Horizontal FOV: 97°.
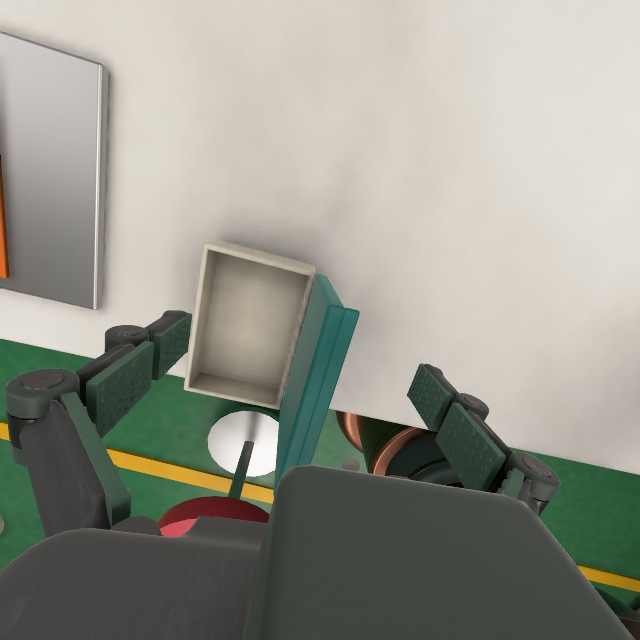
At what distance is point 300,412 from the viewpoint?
0.178m

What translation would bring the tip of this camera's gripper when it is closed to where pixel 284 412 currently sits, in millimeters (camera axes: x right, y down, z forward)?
(-24, 59, 77)

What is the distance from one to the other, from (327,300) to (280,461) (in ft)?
0.407

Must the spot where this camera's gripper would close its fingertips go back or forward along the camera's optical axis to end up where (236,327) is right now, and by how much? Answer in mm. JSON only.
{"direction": "forward", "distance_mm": 129}

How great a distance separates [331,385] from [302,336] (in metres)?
0.079

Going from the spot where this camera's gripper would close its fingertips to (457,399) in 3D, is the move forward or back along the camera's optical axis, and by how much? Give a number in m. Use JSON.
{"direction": "back", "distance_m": 0.029}

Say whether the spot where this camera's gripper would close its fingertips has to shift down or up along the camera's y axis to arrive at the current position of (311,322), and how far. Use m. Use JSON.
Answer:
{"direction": "up", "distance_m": 0.021}

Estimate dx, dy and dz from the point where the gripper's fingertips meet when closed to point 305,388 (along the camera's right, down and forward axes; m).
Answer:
(-0.001, 0.020, 0.003)

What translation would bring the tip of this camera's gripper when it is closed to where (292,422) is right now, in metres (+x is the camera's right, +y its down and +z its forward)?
(-0.011, 0.046, 0.019)

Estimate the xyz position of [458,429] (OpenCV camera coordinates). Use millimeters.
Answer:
(64, 51, 131)

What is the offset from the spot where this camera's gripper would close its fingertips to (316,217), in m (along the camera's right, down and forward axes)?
(0.004, -0.125, 0.110)

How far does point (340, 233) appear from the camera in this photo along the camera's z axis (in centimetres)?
28.6

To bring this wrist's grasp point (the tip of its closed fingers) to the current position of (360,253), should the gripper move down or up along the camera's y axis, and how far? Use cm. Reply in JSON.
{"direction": "up", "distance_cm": 9.2}

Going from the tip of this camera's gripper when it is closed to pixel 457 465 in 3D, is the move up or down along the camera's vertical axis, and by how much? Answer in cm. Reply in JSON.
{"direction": "down", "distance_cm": 4.3}

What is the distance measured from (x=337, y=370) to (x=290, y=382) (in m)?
0.096

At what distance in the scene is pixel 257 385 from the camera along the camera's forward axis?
0.319 meters

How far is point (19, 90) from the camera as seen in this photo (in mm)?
234

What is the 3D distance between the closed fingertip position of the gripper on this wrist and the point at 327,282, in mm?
71

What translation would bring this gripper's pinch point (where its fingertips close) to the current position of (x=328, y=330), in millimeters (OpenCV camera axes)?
(13, -17, -10)

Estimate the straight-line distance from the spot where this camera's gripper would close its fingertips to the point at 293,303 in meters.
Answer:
0.130
